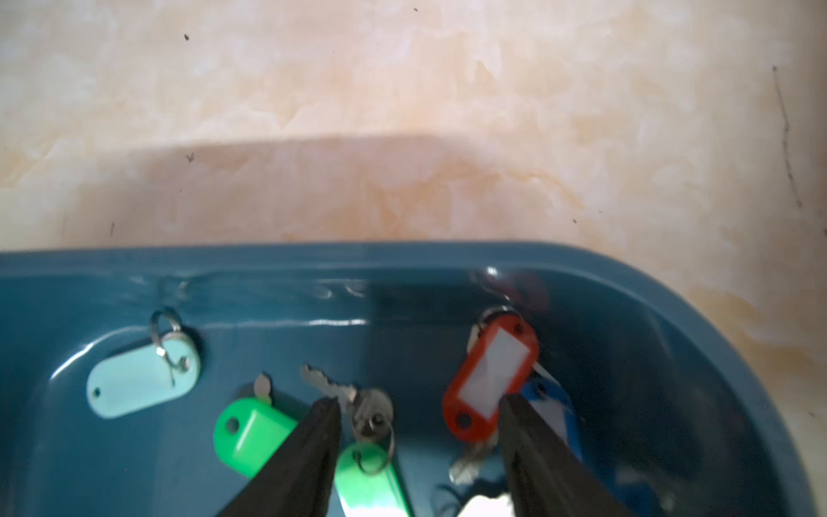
Horizontal move in the image needed to bring the bare key to the red tag at column 490, row 380: right.
In order to be centred horizontally, the blue tag at column 550, row 403 would have to be shifted to the left.
As seen in the photo, from the green tag at column 363, row 479 the gripper is off to the right.
